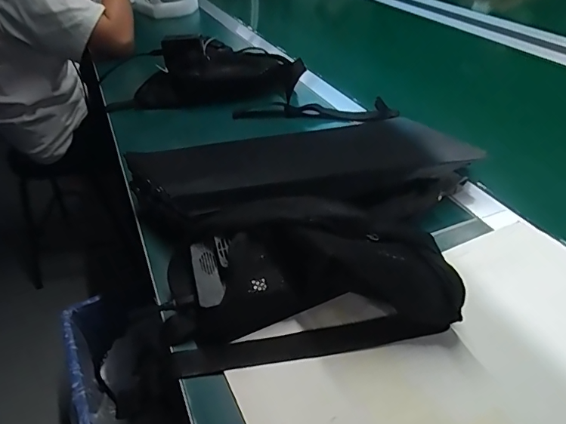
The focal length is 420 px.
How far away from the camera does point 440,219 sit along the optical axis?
47.9 cm

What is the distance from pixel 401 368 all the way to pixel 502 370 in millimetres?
76

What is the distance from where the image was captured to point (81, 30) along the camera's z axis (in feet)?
2.88

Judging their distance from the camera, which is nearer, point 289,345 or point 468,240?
point 289,345

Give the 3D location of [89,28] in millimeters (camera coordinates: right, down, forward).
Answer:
(-411, -391, 872)

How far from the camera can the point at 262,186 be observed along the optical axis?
1.451 feet

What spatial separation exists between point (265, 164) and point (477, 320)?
9.82 inches

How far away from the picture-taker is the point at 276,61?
0.71 metres

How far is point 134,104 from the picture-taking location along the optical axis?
733mm

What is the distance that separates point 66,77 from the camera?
1.08 m

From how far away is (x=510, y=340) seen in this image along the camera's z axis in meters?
0.36

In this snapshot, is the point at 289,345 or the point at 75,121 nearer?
the point at 289,345

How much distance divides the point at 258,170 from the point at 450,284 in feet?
0.71

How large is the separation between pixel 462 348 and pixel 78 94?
110.0 centimetres

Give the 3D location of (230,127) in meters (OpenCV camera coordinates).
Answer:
(-0.086, -0.139, 0.686)

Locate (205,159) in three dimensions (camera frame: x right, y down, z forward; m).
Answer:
(-0.089, -0.060, 0.479)

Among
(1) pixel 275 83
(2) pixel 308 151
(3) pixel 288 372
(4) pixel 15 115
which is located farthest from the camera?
(4) pixel 15 115

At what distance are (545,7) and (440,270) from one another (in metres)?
1.81

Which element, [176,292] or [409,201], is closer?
[176,292]

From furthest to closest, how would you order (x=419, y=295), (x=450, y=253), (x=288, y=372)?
(x=450, y=253) → (x=419, y=295) → (x=288, y=372)

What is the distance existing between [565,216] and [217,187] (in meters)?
0.81

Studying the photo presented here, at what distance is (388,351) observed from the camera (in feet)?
1.16

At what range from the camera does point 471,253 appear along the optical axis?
1.425 feet
